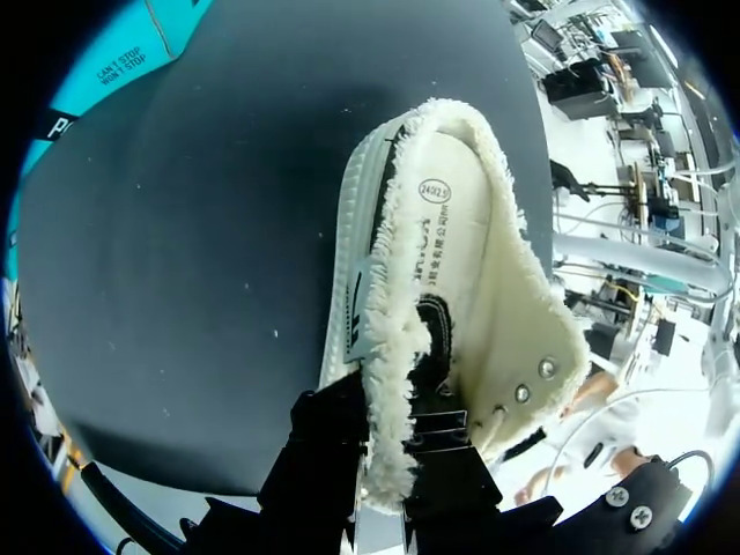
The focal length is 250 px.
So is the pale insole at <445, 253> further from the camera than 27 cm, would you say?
no
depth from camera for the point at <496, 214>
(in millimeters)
103 mm
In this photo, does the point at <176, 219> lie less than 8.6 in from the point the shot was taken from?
yes
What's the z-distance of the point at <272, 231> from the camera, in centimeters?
13.1 cm
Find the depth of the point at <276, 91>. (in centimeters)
11.0 cm
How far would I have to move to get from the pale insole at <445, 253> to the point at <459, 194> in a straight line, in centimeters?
2.9 cm
